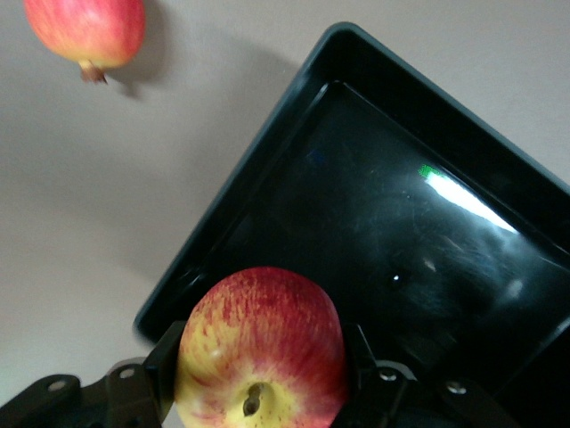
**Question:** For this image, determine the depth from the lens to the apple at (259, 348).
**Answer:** 4.7 in or so.

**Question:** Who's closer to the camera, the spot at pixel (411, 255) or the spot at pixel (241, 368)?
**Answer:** I'd say the spot at pixel (241, 368).

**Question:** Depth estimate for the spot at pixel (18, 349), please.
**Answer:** Maybe 15.2 in.

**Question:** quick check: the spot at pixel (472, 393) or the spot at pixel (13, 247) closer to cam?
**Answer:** Going with the spot at pixel (472, 393).

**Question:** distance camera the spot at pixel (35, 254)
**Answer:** 13.9 in.

